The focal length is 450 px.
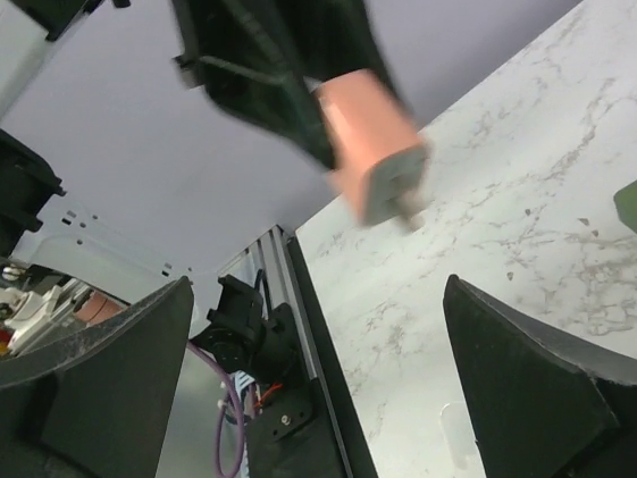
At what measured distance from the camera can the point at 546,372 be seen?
8.1 centimetres

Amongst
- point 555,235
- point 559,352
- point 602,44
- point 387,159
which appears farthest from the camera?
point 602,44

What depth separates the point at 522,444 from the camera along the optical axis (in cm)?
9.2

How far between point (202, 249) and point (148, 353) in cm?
74.5

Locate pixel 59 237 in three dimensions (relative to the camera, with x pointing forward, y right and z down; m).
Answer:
(0.401, -0.234, -0.001)

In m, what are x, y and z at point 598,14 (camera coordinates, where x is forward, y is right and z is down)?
(0.631, 0.411, -0.329)

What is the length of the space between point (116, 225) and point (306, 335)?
407mm

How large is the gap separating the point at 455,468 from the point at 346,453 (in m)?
0.120

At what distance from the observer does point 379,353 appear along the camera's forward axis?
0.508 m

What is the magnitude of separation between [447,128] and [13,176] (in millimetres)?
572

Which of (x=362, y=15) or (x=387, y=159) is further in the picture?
(x=362, y=15)

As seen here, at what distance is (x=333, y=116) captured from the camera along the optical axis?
0.514 feet

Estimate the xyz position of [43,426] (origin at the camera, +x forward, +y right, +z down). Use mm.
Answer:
(73, -45, 30)

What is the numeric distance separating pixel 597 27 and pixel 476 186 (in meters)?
0.304

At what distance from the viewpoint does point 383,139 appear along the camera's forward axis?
0.148 meters

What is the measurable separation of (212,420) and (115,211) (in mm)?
386

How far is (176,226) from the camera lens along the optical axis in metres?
0.799

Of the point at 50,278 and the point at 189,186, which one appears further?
the point at 50,278

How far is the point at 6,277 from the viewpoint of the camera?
4.365 feet

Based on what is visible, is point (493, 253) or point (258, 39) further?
point (493, 253)

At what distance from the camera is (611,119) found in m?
0.501

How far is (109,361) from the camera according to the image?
0.094 meters

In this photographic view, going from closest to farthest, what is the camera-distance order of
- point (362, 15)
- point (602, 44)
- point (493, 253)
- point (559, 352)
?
point (559, 352) → point (362, 15) → point (493, 253) → point (602, 44)
